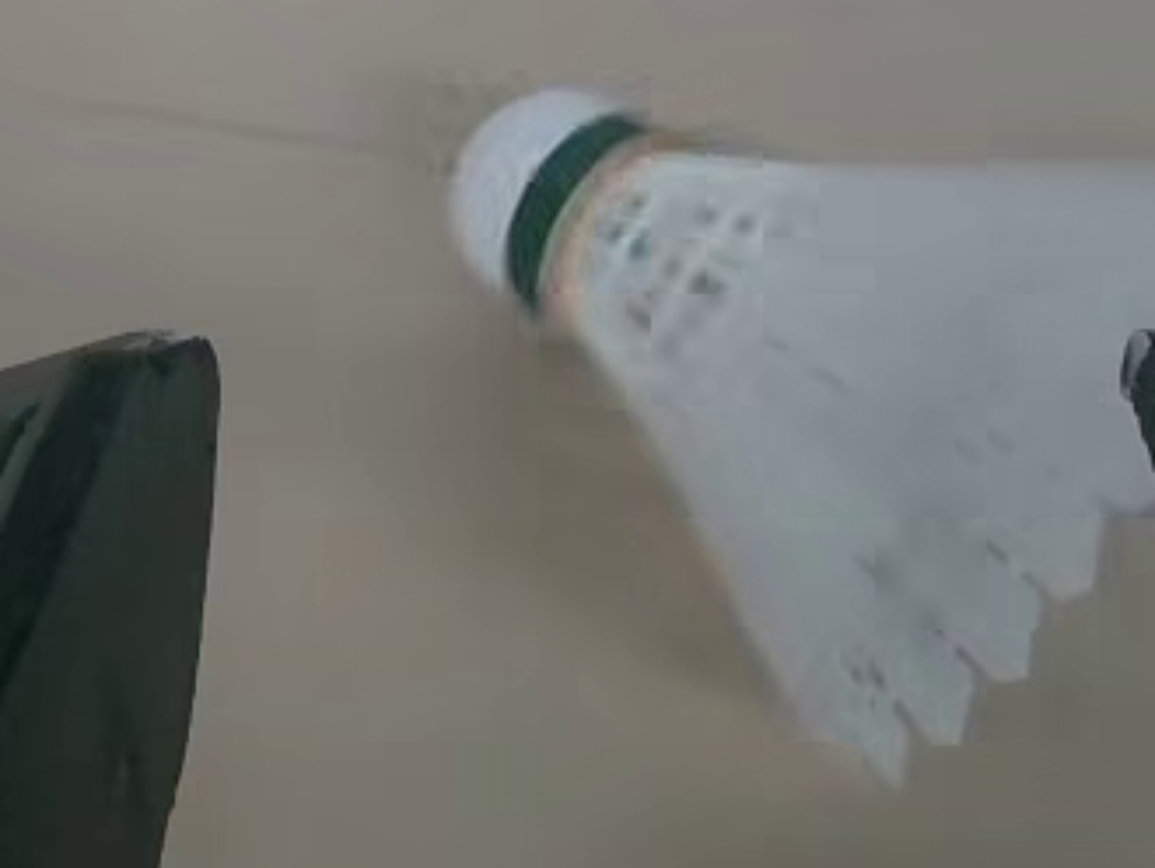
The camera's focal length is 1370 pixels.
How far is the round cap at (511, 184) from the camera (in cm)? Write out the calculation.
True size ≈ 2.4 cm
Endpoints: (467, 259), (569, 88)
Size in pixels = sqrt((569 - 467)^2 + (259 - 88)^2) = 199 px
Depth = focal length * true size / size in pixels = 1370 * 2.4 / 199 = 16.5 cm
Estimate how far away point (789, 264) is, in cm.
13.9
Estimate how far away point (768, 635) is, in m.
0.126
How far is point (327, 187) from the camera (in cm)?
16.6
